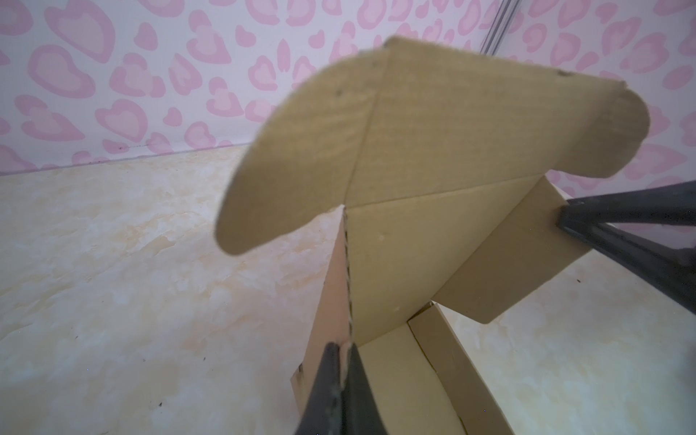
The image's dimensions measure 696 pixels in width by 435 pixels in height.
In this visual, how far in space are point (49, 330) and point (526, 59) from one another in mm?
1038

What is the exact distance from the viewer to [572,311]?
37.1 centimetres

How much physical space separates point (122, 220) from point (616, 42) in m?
0.988

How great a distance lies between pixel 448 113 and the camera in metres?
0.065

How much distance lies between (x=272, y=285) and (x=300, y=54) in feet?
1.460

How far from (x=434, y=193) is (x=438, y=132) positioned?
1.19 inches

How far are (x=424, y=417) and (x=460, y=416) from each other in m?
0.035

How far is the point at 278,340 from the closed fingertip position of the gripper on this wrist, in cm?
22.6

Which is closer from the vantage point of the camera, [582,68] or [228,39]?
[228,39]

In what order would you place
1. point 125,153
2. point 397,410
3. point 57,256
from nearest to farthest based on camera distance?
point 397,410 < point 57,256 < point 125,153

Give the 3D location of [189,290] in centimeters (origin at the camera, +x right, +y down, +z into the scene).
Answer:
(-19.4, 8.8, 31.6)

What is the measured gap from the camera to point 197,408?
0.240m

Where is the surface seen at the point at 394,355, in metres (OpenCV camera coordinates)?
(0.060, 0.139, 0.262)

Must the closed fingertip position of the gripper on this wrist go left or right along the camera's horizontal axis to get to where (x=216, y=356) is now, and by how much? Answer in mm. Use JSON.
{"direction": "left", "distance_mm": 135}

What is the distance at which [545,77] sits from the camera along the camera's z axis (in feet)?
0.227

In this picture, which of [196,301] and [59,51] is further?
[59,51]

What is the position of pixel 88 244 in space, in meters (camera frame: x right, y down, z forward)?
(-0.349, 0.036, 0.340)

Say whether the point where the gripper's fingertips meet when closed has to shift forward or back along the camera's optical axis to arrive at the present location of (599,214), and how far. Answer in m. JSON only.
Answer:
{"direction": "forward", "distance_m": 0.043}

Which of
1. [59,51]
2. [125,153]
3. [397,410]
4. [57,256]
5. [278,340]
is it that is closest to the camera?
[397,410]

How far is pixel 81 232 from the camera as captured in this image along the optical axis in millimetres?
351

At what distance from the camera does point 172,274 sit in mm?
327

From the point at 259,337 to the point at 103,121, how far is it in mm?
468

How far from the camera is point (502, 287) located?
188 millimetres

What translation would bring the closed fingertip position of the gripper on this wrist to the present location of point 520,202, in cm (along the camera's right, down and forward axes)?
(12.1, -6.0, 6.6)

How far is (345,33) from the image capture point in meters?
0.526

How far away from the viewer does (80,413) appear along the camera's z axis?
0.227 meters

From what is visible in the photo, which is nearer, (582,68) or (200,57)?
(200,57)
